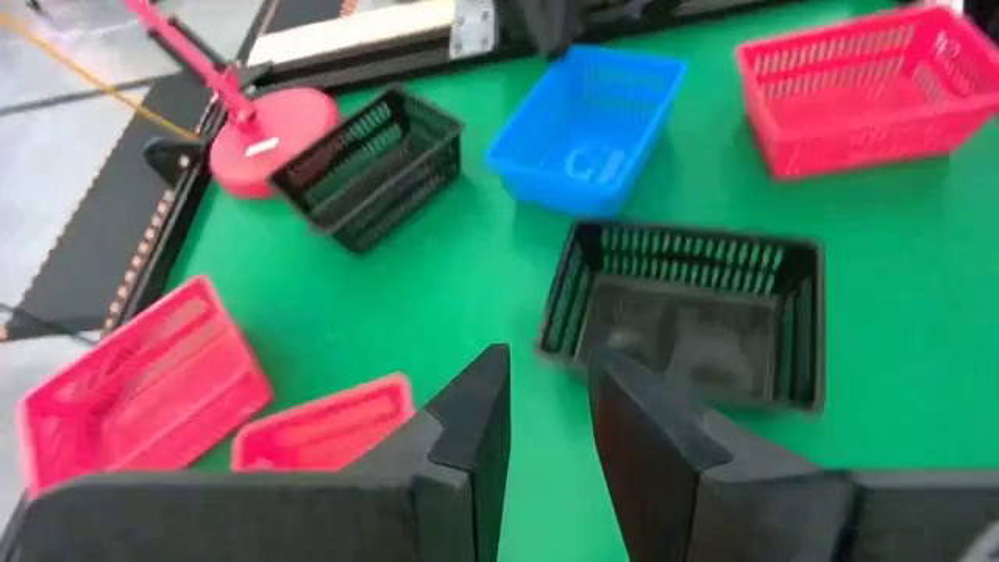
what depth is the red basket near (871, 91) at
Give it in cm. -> 42 cm
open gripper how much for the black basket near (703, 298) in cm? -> 9 cm
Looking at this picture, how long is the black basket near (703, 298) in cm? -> 16 cm
